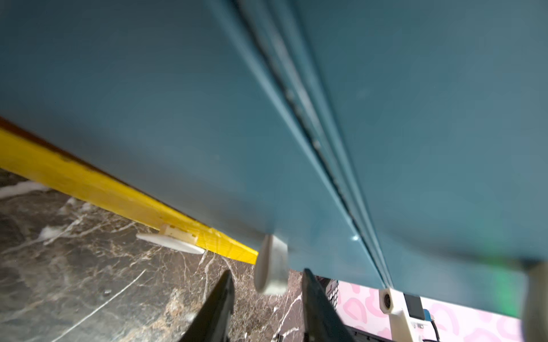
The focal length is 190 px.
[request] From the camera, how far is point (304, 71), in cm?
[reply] Approx. 3.6 centimeters.
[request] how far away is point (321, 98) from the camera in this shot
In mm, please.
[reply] Approx. 38 millimeters.
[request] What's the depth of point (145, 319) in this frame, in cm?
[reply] Approx. 14.1 centimeters.
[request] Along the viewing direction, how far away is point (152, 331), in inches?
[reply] Approx. 5.7 inches.
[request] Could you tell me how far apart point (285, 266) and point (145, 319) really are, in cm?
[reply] Approx. 12.1 centimeters.
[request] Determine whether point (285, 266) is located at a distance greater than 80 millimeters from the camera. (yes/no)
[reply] Yes.
